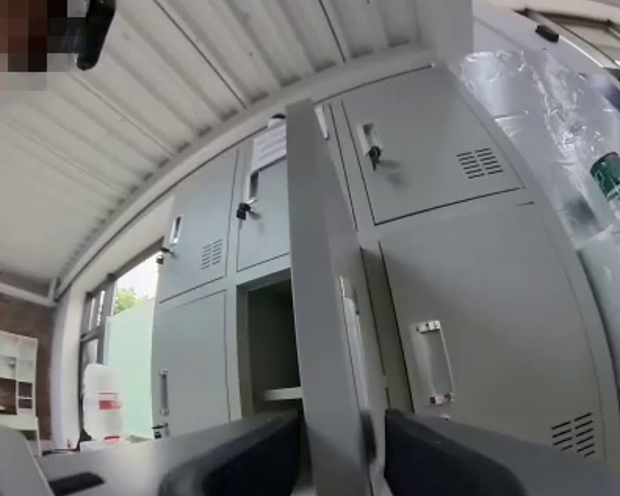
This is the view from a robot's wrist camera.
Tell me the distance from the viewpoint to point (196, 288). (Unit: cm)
53.0 cm
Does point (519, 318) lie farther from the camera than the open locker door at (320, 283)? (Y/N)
Y
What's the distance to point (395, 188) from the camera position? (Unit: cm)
39.7 cm
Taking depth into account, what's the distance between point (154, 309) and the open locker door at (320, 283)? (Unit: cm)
66.7 cm
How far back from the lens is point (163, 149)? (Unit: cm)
178.4 cm
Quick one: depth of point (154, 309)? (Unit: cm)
59.1 cm
